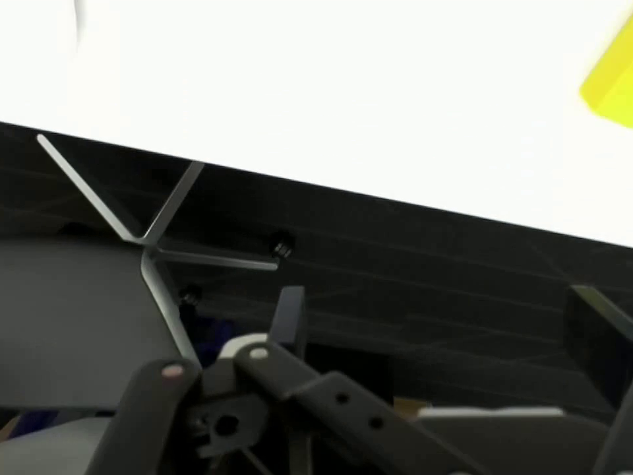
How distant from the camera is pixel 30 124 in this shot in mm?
328

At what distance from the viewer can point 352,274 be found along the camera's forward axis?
1.395 metres

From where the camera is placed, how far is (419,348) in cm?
157.7

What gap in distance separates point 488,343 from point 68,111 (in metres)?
1.463

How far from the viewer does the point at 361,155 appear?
32.1 centimetres

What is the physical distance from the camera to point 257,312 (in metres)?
1.548

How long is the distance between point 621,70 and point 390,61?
0.404ft

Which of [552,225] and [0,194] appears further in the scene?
[0,194]

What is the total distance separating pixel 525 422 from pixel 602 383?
5.7 cm

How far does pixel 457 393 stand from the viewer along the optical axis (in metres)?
1.722

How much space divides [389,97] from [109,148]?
1092 mm

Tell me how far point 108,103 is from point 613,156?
1.069ft

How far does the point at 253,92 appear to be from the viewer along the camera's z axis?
0.986 ft

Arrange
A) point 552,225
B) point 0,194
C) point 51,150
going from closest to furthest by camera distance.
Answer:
point 552,225 < point 51,150 < point 0,194

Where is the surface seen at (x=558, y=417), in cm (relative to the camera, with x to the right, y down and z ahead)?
(4.7, 3.5, 9.2)

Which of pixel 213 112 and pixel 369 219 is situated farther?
pixel 369 219

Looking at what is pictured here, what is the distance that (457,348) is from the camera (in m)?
1.557

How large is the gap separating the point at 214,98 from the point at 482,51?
0.163 metres

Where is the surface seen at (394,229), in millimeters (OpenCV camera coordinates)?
(209, -20, 1275)

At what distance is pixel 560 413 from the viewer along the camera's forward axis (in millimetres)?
94

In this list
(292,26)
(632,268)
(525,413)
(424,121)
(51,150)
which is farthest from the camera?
(632,268)

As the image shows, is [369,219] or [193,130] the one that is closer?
[193,130]

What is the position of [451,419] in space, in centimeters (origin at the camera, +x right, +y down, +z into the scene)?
(2.6, 3.6, 9.3)
